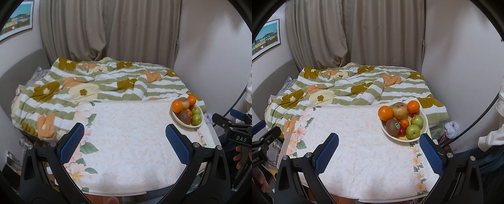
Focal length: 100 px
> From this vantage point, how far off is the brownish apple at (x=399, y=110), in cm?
The brownish apple at (x=399, y=110) sits about 36.8 cm away.
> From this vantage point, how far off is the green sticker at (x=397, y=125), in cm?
The green sticker at (x=397, y=125) sits about 32.3 cm away.
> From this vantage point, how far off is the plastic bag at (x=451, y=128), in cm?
The plastic bag at (x=451, y=128) sits about 64.4 cm away.
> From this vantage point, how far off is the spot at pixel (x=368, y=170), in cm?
The spot at pixel (x=368, y=170) sits about 26.5 cm away.
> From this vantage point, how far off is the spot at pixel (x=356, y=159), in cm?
The spot at pixel (x=356, y=159) sits about 29.3 cm away.
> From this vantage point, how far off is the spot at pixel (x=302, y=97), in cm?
The spot at pixel (x=302, y=97) sits about 82.0 cm away.
